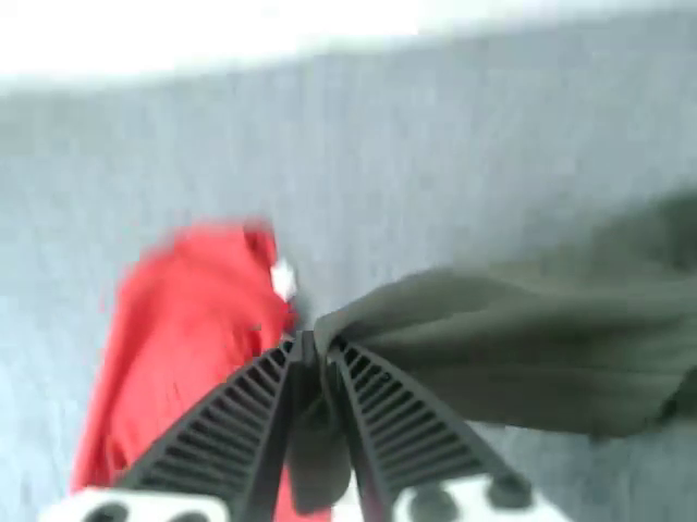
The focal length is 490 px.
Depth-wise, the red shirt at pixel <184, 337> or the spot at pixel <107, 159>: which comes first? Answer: The red shirt at pixel <184, 337> is the nearer one.
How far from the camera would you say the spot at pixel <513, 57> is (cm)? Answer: 42.0 centimeters or so.
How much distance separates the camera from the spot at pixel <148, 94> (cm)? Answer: Depth: 48.0 centimeters.
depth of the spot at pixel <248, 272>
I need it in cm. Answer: 36.8 centimeters, roughly.
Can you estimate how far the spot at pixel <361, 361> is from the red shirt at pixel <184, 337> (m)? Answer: Looks like 0.235 meters.
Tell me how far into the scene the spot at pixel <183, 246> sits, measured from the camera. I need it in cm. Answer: 39.0 centimeters or so.
